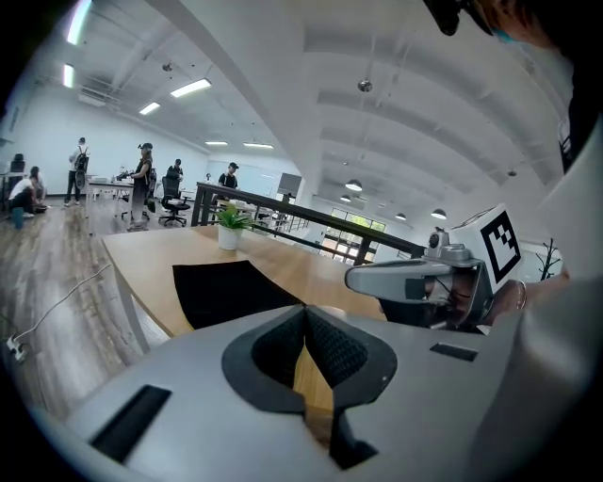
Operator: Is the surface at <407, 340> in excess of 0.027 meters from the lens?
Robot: yes
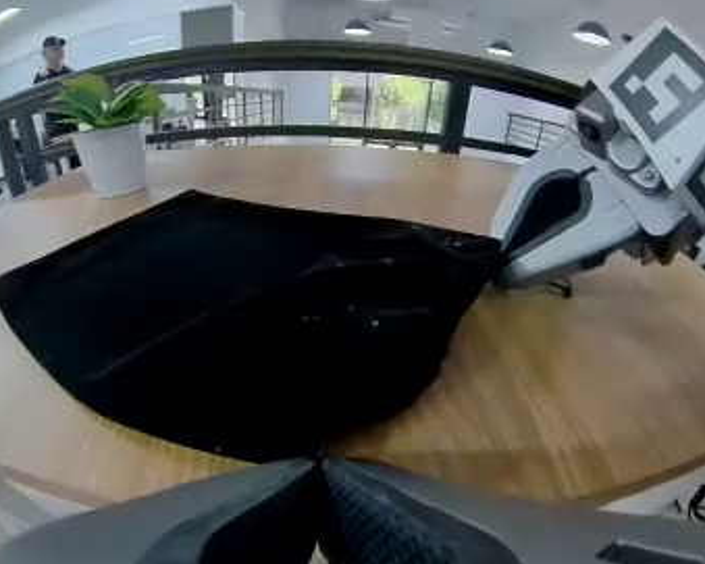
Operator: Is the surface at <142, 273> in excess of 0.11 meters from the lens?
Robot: yes
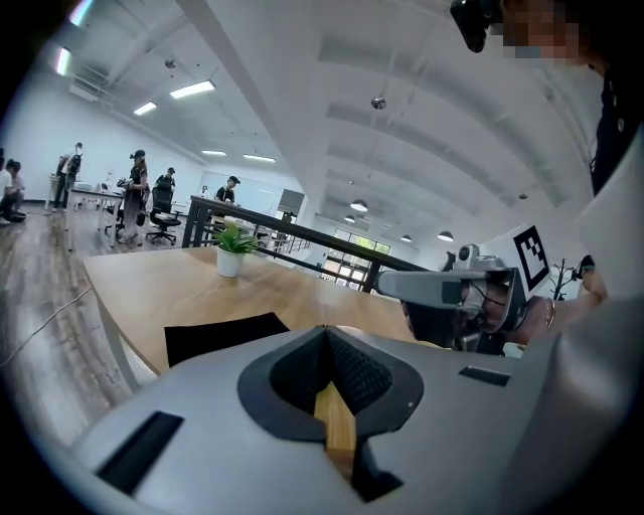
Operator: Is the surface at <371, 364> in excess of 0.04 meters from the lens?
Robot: yes
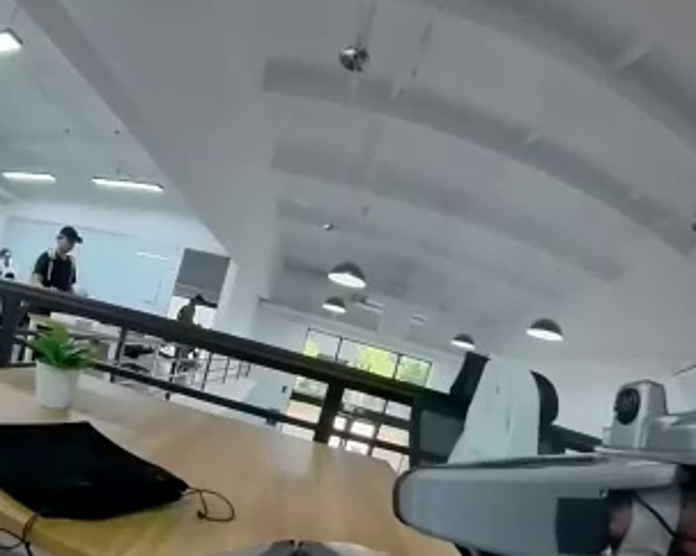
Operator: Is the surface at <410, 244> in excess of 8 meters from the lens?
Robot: no
